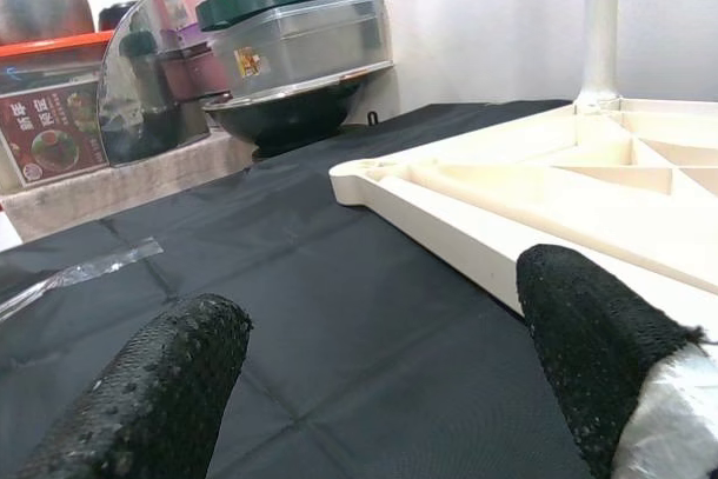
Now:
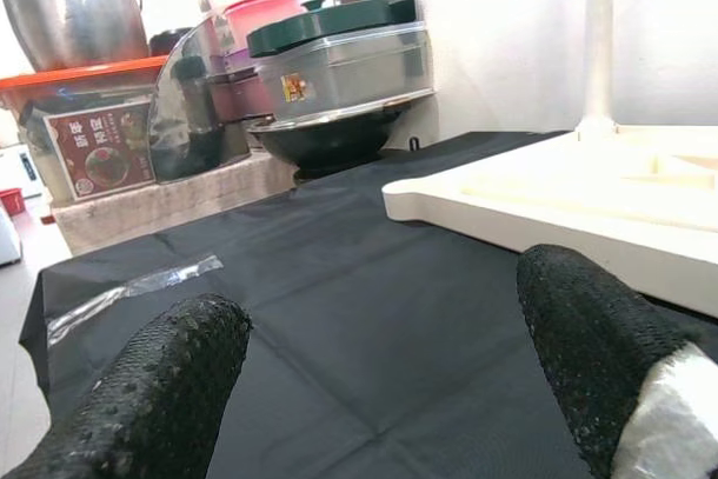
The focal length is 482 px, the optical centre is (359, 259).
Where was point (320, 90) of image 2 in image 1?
[275, 64]
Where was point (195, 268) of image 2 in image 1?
[134, 254]
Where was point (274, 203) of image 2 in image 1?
[225, 183]
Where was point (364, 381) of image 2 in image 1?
[291, 365]
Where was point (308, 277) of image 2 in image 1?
[250, 258]
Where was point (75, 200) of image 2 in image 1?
[24, 187]
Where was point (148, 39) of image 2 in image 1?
[96, 13]
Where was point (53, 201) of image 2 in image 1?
[0, 189]
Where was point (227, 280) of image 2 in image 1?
[166, 265]
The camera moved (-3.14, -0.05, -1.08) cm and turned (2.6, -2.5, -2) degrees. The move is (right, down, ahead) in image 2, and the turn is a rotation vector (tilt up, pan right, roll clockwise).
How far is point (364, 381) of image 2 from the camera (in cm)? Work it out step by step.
In image 1: (291, 365)
Lens distortion: small
Without the rotation = (291, 365) rotated by (-2.6, 2.5, 2) degrees = (308, 385)
Parallax in x = 308 - 364 = -56 px
Pixels from centre = 308 - 359 = -51 px
Depth = (focal length × move right - pixels from centre × move ahead) / parallax = (482 × (-3.14) - (-51) × (-1.08)) / (-56) = (-1513.48 - 55.08) / (-56) = -1568.56 / (-56) = 28.0 cm
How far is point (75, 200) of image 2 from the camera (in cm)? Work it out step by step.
In image 1: (24, 187)
Lens distortion: small
Without the rotation = (24, 187) rotated by (-2.6, 2.5, 2) degrees = (58, 200)
Parallax in x = 58 - 75 = -17 px
Pixels from centre = 58 - 359 = -301 px
Depth = (focal length × move right - pixels from centre × move ahead) / parallax = (482 × (-3.14) - (-301) × (-1.08)) / (-17) = (-1513.48 - 325.08) / (-17) = -1838.56 / (-17) = 108.2 cm
